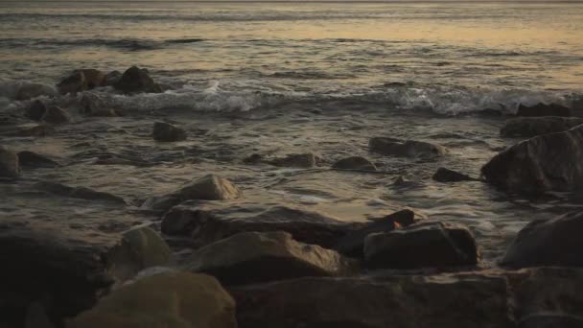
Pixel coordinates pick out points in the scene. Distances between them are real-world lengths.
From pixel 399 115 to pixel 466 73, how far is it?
5.81 metres

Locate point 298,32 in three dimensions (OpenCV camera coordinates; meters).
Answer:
(0.35, -6.34, 33.00)

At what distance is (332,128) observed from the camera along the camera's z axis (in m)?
9.44

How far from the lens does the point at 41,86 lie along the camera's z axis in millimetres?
12844

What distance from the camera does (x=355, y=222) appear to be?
418 cm

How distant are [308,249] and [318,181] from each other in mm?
2423

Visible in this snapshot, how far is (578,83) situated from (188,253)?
38.8ft

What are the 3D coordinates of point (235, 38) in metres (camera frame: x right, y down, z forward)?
(-2.30, -5.12, 28.08)

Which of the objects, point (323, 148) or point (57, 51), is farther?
point (57, 51)

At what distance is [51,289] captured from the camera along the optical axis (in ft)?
10.4

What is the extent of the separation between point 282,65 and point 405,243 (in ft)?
46.8

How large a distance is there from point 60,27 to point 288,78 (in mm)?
23270

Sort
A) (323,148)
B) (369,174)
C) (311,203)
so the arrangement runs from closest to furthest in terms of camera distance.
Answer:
(311,203) → (369,174) → (323,148)

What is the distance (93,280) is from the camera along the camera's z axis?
3236 millimetres

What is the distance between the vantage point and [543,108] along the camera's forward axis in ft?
34.6

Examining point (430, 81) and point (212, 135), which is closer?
point (212, 135)

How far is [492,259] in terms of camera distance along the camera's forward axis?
402cm

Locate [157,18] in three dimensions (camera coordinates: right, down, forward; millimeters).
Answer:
(-9167, -9955, 47000)

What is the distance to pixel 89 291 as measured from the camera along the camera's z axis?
3.22 m

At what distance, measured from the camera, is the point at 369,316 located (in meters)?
2.92

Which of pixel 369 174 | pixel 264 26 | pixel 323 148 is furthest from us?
pixel 264 26

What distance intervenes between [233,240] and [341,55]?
1775 centimetres

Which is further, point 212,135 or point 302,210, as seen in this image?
point 212,135
